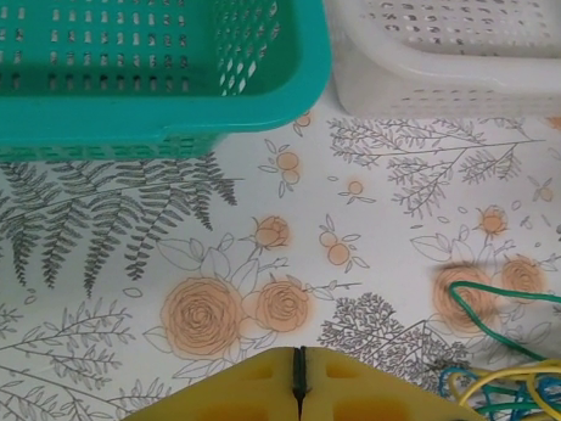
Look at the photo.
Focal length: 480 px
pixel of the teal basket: 309,65
